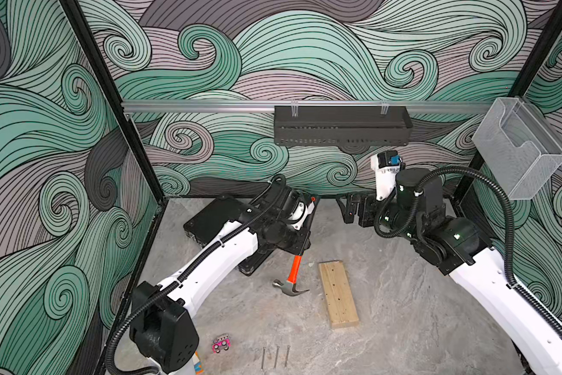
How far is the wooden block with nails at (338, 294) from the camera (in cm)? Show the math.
Endpoints: (331, 261), (346, 327)
True size ≈ 20.4 cm
Size in the image = √((346 − 331)² + (327 − 261)²) = 68 px
Focal length ≈ 310 px
Depth = focal length × true size ÷ size in the image = 310 × 20.4 ÷ 68 = 93.0 cm
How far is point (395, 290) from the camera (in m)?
0.979
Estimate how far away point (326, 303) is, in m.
0.915
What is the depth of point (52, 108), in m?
0.727
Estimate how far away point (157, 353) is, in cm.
47.1
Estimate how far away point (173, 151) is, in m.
1.121
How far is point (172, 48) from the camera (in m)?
0.853
